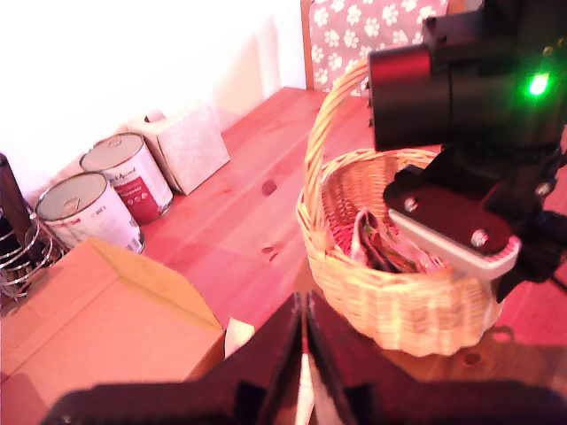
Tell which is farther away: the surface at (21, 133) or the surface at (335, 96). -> The surface at (21, 133)
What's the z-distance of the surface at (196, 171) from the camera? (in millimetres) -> Around 689 millimeters
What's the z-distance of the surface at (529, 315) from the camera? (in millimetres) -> Around 402 millimeters
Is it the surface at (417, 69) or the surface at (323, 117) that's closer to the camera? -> The surface at (417, 69)
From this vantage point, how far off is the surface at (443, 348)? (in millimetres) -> Around 352 millimeters
